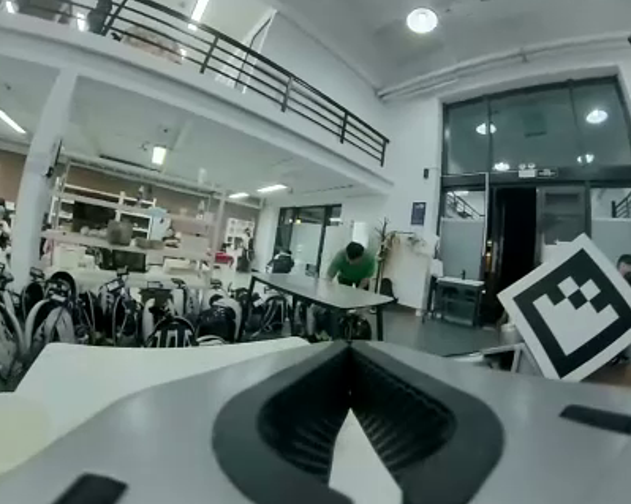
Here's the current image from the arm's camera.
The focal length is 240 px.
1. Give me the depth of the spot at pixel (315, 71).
3533 millimeters
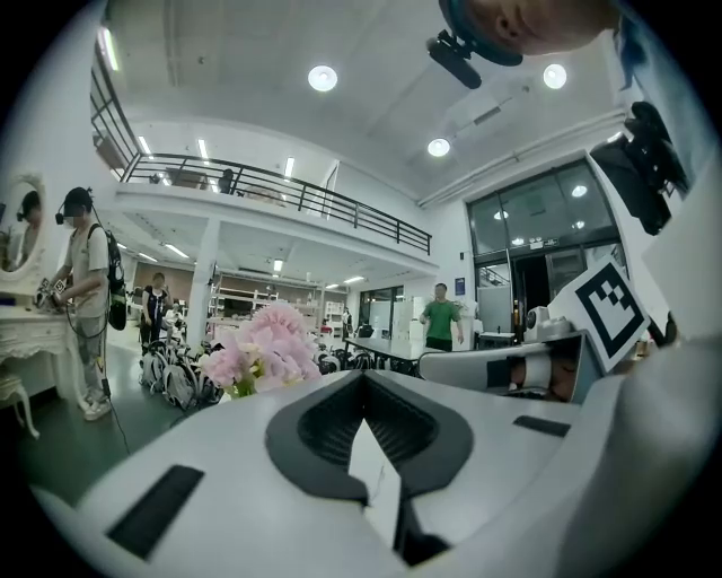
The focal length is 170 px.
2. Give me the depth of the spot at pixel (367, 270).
4996 millimeters
